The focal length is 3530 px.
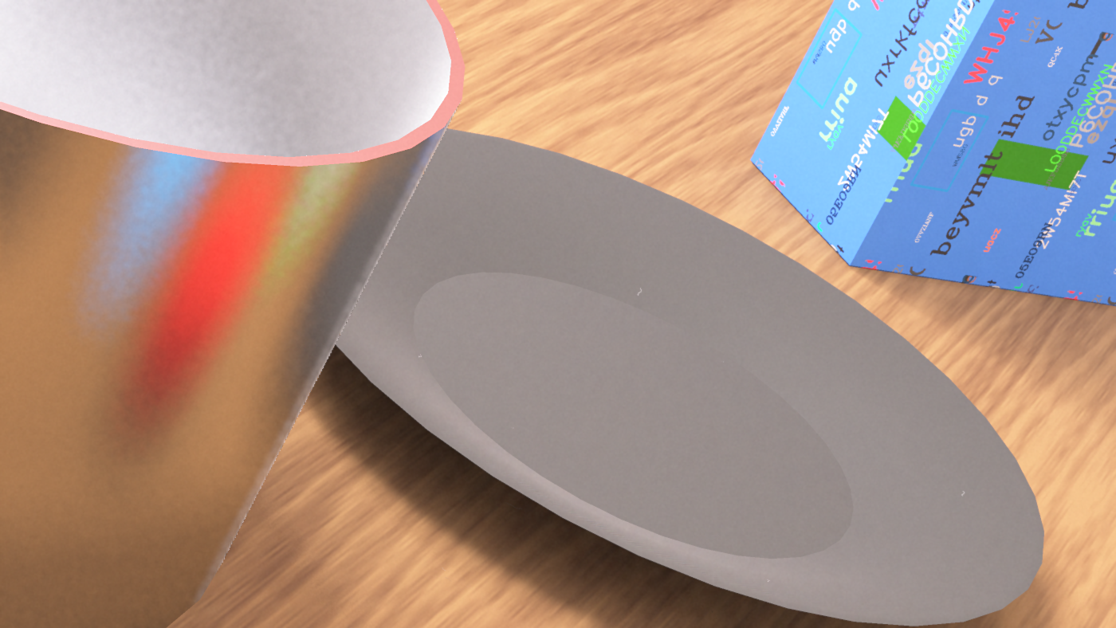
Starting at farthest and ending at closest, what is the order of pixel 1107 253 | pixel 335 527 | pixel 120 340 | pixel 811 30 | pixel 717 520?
1. pixel 811 30
2. pixel 1107 253
3. pixel 717 520
4. pixel 335 527
5. pixel 120 340

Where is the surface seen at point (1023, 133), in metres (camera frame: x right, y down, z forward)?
(0.136, -0.053, 1.029)

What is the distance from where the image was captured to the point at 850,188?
102.9 centimetres

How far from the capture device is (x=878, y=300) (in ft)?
3.329

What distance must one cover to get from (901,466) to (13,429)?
32.8 cm

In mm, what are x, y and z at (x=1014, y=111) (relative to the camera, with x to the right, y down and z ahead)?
(132, -58, 1022)

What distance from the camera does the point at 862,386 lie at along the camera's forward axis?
3.029 ft

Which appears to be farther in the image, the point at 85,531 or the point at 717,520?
the point at 717,520

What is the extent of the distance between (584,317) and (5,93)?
0.179 m

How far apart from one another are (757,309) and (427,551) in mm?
194

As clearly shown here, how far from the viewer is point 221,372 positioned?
0.646 meters

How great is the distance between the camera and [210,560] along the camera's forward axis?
69.9 cm

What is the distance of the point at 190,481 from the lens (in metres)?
0.662

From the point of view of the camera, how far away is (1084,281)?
1.082m

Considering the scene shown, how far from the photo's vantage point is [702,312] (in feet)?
3.055

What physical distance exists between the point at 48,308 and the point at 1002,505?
0.340 m

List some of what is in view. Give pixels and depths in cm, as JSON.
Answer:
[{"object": "plate", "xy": [689, 393], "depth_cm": 89.2}]

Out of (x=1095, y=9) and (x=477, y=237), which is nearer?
(x=477, y=237)
